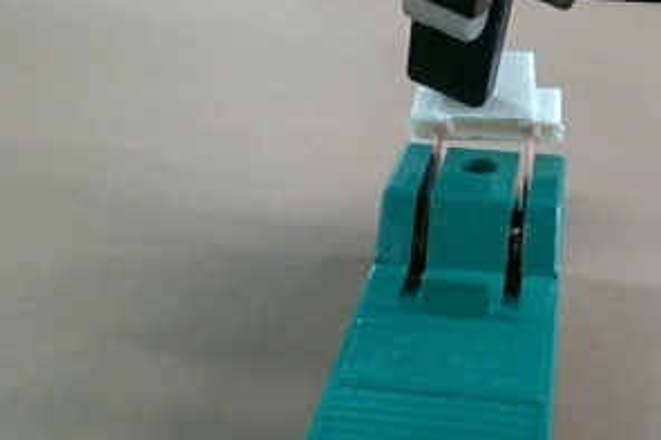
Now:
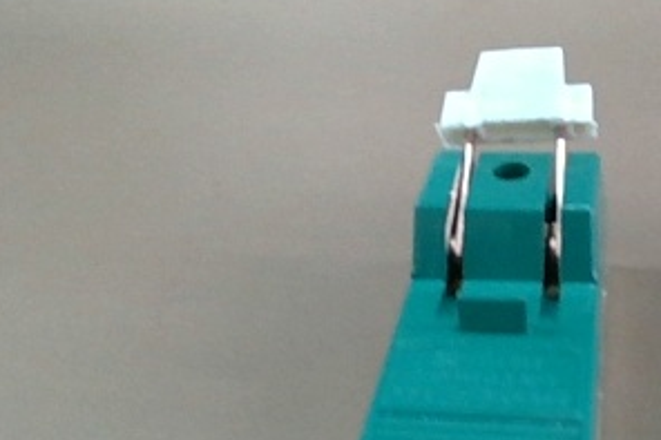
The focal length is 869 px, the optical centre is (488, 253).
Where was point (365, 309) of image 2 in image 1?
[317, 299]
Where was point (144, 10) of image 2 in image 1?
[99, 0]
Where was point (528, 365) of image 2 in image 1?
[489, 349]
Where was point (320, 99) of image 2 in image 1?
[278, 100]
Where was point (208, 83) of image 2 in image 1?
[164, 75]
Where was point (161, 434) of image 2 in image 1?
[100, 404]
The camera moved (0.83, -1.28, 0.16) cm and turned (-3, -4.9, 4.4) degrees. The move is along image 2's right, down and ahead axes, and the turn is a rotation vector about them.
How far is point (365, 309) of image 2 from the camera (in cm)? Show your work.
In image 1: (317, 299)
Lens distortion: small
With the camera's turn undone = (317, 299) rotated by (3, 4.9, -4.4) degrees = (395, 263)
Disparity in y = 263 - 309 = -46 px
Pixels from centre = 263 - 253 = 10 px
Depth = (focal length * move down - pixels from centre * move ahead) / disparity = (869 * (-1.28) - 10 * 0.16) / (-46) = (-1112.32 - 1.6) / (-46) = -1113.92 / (-46) = 24.2 cm
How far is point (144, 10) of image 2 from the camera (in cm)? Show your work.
In image 1: (99, 0)
Lens distortion: small
With the camera's turn undone = (99, 0) rotated by (3, 4.9, -4.4) degrees = (160, -13)
Disparity in y = -13 - 10 = -23 px
Pixels from centre = -13 - 253 = -266 px
Depth = (focal length * move down - pixels from centre * move ahead) / disparity = (869 * (-1.28) - (-266) * 0.16) / (-23) = (-1112.32 - (-42.56)) / (-23) = -1069.76 / (-23) = 46.5 cm
